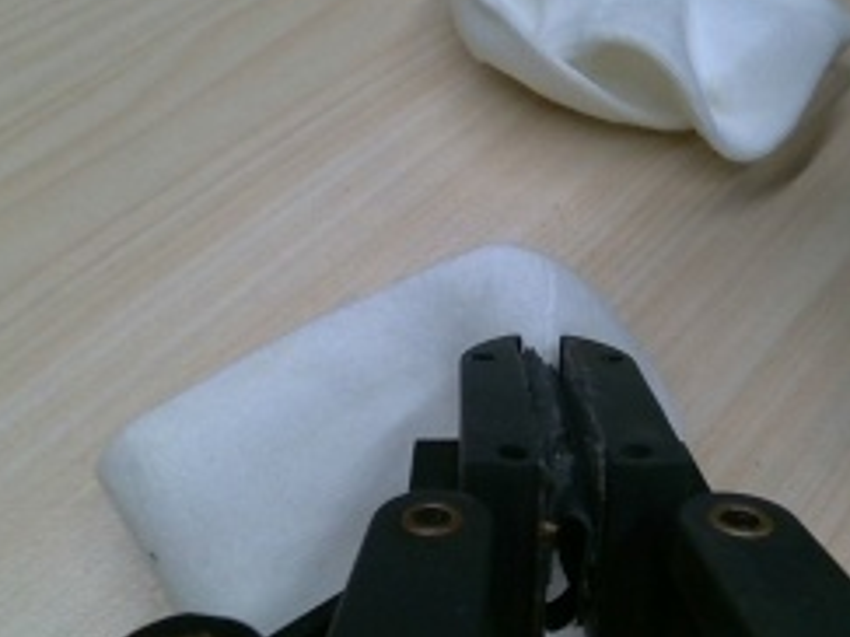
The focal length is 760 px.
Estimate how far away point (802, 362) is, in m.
0.155
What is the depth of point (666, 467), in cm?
7.7
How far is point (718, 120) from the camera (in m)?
0.167
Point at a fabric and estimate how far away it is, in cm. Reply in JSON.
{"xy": [669, 36], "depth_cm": 16.5}
